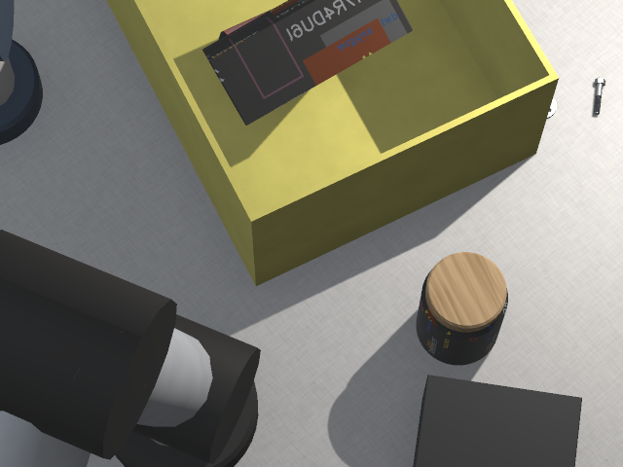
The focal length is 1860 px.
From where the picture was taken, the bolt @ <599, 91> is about 1.80m away.
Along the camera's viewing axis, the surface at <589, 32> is 1.84m out.
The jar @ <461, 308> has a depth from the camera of 1.62m.
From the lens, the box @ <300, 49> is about 1.65m away.
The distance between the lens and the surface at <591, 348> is 1.72m.
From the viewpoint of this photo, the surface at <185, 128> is 1.72m away.
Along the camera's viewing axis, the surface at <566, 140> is 1.79m out.
